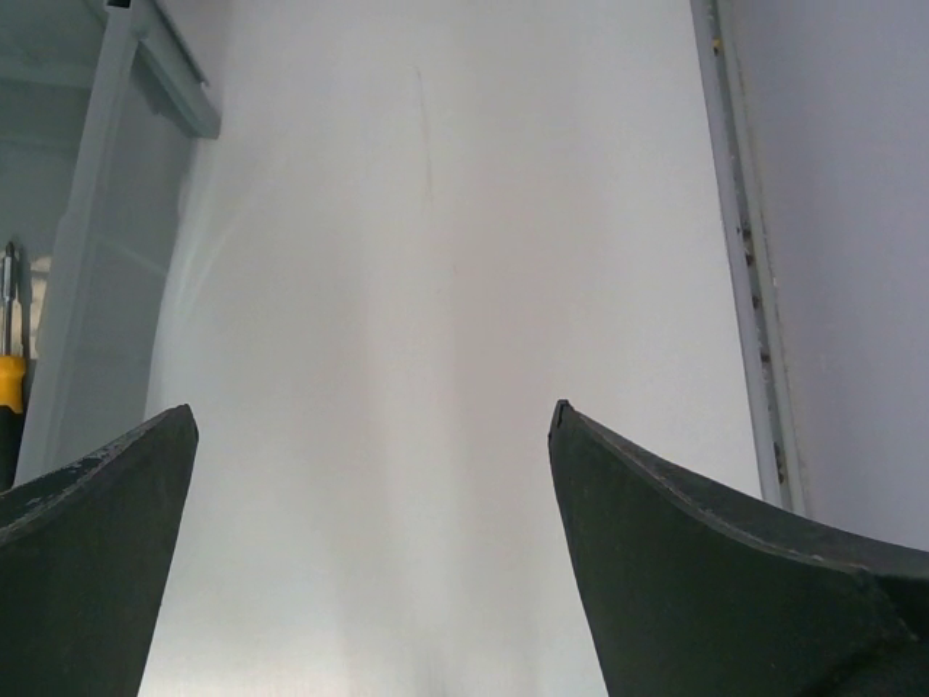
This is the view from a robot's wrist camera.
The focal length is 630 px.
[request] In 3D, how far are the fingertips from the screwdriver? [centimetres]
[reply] 40.2
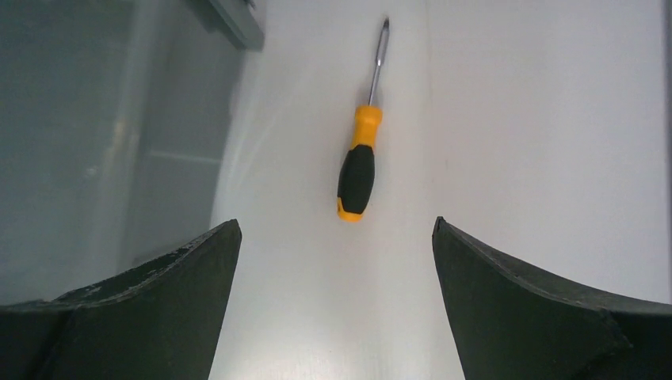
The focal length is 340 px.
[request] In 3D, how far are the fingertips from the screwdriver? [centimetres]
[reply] 16.1
